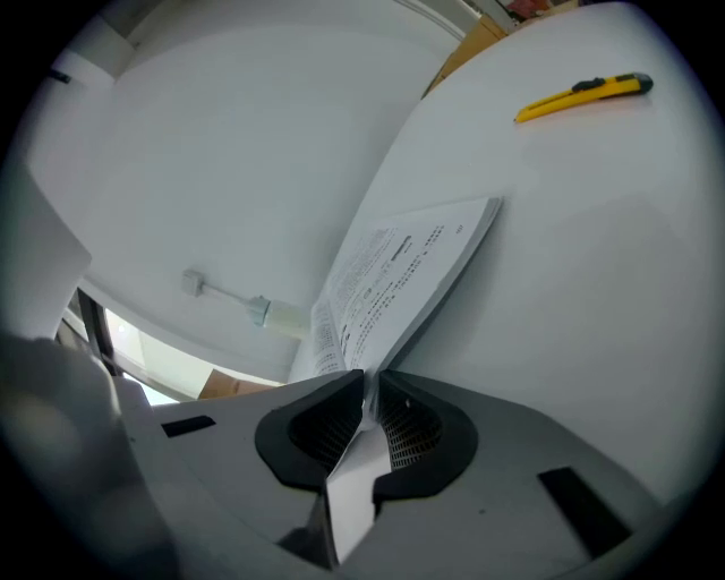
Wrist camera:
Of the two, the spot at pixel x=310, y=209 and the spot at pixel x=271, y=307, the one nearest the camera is the spot at pixel x=271, y=307.
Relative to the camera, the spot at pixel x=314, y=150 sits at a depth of 0.476 metres.
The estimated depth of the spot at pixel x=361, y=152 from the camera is 0.521 metres.
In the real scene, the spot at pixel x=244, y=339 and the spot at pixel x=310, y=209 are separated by 0.598 metres, point to point.
